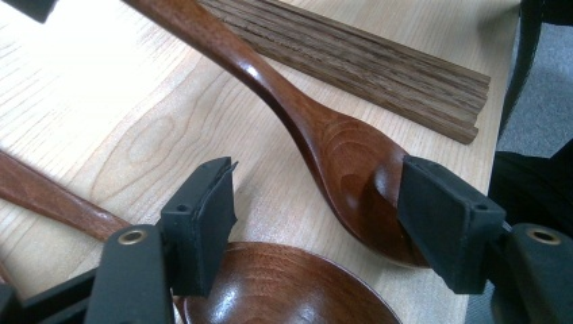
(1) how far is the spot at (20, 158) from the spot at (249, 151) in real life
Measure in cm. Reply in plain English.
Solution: The direct distance between the spot at (249, 151) and the spot at (20, 158) works out to 8.9 cm.
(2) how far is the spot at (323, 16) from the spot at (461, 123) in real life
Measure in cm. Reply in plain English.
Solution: The direct distance between the spot at (461, 123) and the spot at (323, 16) works out to 8.9 cm.
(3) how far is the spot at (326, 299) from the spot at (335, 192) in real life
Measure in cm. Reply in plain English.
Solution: The direct distance between the spot at (335, 192) and the spot at (326, 299) works out to 3.1 cm.
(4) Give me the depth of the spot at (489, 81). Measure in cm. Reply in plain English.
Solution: The camera sees the spot at (489, 81) at a depth of 14.0 cm.
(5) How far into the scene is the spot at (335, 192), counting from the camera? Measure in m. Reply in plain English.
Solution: From where the picture was taken, the spot at (335, 192) is about 0.091 m away.
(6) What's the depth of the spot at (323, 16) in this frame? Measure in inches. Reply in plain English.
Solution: From where the picture was taken, the spot at (323, 16) is about 6.2 in away.
